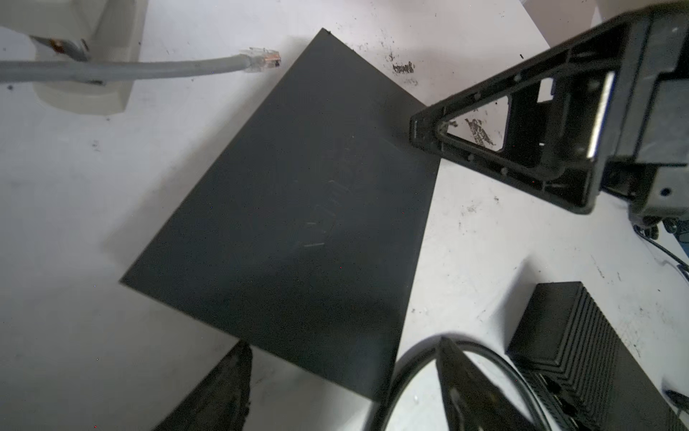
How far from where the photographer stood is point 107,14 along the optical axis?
0.110 meters

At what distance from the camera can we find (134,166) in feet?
0.358

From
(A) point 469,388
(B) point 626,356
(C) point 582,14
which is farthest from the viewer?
(C) point 582,14

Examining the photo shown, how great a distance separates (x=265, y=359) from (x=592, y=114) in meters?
0.159

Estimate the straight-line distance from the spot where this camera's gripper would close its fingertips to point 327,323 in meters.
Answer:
0.011

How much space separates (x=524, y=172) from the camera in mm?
105

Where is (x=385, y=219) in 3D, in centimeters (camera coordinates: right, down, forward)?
(2.2, 0.4, 12.2)

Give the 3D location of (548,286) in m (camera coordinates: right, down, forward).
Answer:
(0.151, 0.052, 0.178)

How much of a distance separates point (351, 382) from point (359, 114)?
0.400ft

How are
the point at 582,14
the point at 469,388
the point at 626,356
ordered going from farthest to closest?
the point at 582,14, the point at 626,356, the point at 469,388

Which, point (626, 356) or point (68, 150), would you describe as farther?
point (626, 356)

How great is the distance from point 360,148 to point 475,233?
0.112 metres

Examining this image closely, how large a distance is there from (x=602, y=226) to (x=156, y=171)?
39.2 cm

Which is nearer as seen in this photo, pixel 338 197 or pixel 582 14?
pixel 338 197

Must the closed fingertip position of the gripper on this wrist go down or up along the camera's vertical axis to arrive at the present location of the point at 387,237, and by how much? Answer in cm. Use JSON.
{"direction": "up", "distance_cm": 3.9}

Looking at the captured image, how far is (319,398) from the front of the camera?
0.108 metres

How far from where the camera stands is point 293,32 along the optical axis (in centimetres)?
17.5

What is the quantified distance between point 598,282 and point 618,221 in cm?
10.8

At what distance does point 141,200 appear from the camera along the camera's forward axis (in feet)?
0.348

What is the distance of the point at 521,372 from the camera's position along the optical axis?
15.3 cm

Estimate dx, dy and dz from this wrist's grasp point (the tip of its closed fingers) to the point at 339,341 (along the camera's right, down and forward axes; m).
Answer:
(-0.001, -0.003, 0.000)

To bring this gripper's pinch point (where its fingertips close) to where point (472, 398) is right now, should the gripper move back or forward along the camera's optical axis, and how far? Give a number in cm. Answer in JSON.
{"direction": "back", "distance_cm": 2.5}

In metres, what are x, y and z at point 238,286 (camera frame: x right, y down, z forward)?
(-0.038, 0.026, 0.088)

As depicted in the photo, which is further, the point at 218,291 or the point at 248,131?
the point at 248,131

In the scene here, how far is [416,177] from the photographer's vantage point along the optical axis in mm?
140

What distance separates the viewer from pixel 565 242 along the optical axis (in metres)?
0.221

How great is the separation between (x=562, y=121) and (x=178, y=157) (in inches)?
6.69
